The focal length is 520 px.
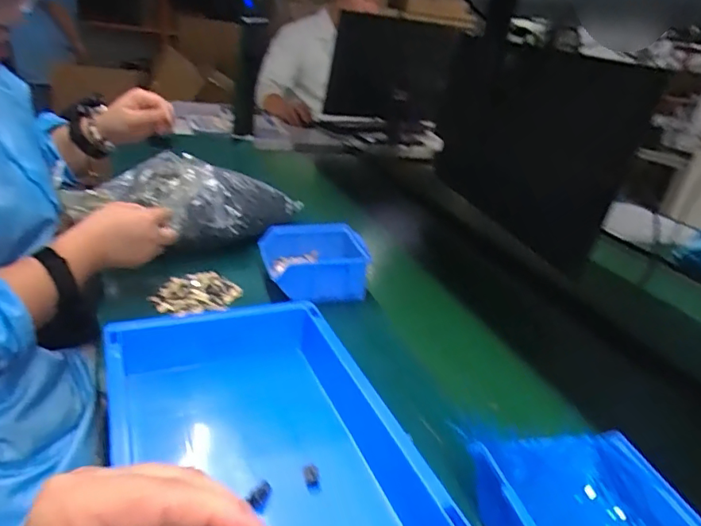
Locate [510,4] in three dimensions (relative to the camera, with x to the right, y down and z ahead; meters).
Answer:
(0.257, -0.417, 0.854)

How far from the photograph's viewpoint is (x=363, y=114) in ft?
5.561

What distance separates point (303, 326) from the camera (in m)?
0.548

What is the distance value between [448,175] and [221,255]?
57.6cm

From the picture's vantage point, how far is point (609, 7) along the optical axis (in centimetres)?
90.8

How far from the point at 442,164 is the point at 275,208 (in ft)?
1.448

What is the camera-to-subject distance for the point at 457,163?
1.113m

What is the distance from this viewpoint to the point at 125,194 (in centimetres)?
73.6

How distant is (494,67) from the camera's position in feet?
3.099

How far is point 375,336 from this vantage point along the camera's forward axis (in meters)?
0.689

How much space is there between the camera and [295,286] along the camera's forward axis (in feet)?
2.175

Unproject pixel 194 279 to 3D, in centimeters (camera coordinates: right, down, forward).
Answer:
(-21.2, 2.2, 68.5)

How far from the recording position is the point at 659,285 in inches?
31.48

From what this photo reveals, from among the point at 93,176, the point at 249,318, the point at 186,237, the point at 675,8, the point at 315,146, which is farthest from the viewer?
the point at 315,146

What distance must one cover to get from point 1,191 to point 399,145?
4.293ft

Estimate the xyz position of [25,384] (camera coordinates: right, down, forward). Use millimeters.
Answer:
(-385, 144, 586)

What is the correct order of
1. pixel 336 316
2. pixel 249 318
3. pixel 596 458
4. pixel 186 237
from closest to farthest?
pixel 596 458 < pixel 249 318 < pixel 336 316 < pixel 186 237

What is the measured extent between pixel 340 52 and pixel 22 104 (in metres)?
0.856

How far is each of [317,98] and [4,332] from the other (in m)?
1.931

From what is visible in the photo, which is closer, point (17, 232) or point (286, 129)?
point (17, 232)

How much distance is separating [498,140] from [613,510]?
76.8cm

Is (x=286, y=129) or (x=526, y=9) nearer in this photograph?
(x=526, y=9)

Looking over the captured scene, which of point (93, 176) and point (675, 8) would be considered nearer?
point (93, 176)
